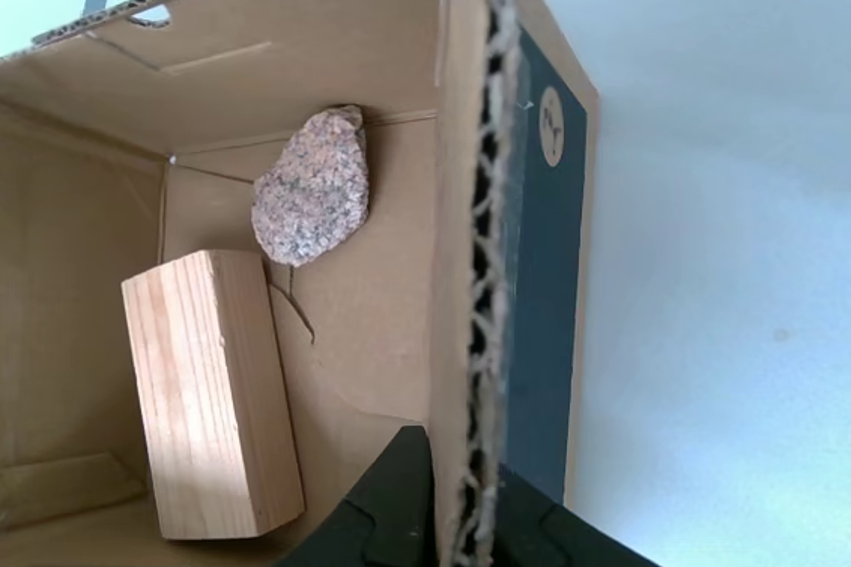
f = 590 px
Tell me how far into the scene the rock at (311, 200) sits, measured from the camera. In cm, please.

24 cm

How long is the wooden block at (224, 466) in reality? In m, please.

0.12 m

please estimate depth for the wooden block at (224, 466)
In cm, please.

24 cm

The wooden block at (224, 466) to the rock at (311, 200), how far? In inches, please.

5 in

